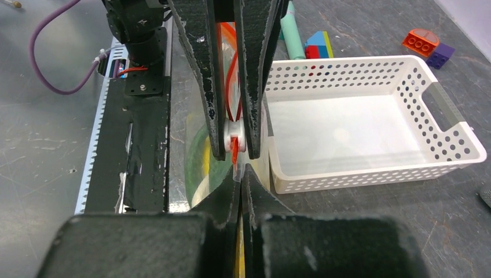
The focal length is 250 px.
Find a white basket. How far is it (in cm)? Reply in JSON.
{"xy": [358, 135], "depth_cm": 43.9}
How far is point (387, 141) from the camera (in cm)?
43.5
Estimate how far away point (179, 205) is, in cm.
37.0
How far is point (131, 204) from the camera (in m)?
0.36
